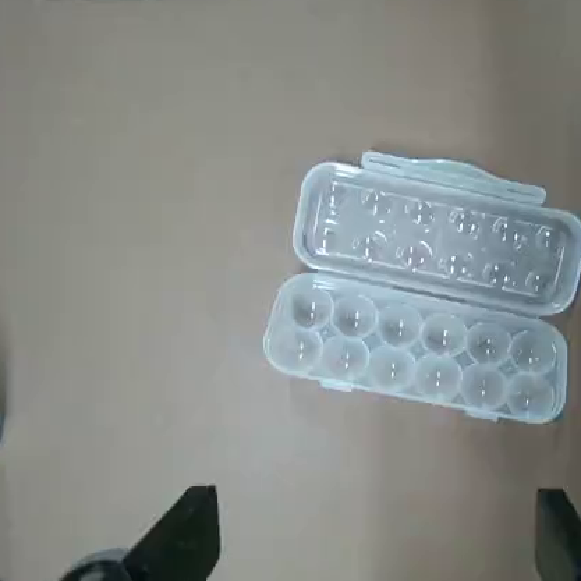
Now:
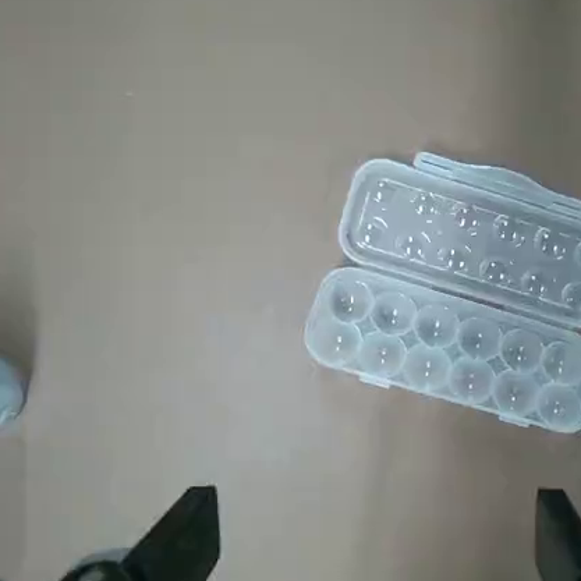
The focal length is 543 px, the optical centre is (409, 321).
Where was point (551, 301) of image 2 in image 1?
[514, 291]
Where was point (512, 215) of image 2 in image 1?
[467, 207]
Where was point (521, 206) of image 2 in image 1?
[476, 198]
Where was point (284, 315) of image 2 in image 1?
[248, 327]
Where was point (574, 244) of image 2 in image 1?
[534, 231]
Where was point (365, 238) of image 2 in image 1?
[322, 243]
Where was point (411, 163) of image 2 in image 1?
[359, 164]
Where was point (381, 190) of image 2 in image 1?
[333, 194]
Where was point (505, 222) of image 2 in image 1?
[461, 215]
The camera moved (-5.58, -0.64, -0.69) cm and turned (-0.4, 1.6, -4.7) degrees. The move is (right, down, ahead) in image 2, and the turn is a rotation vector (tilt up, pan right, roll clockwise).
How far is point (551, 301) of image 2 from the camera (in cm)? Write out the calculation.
In image 1: (514, 291)
Lens distortion: small
Without the rotation = (514, 291) rotated by (0.4, -1.6, 4.7) degrees = (501, 295)
Disparity in x = 501 - 551 = -50 px
Pixels from centre = 501 - 409 = 92 px
Depth = (focal length * move right - pixels from centre * move ahead) / disparity = (543 * (-5.58) - 92 * (-0.69)) / (-50) = (-3029.94 - (-63.48)) / (-50) = -2966.46 / (-50) = 59.3 cm
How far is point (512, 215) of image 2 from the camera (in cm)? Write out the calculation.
In image 1: (467, 207)
Lens distortion: small
Without the rotation = (467, 207) rotated by (0.4, -1.6, 4.7) degrees = (461, 208)
Disparity in x = 461 - 512 = -51 px
Pixels from centre = 461 - 409 = 52 px
Depth = (focal length * move right - pixels from centre * move ahead) / disparity = (543 * (-5.58) - 52 * (-0.69)) / (-51) = (-3029.94 - (-35.88)) / (-51) = -2994.06 / (-51) = 58.7 cm
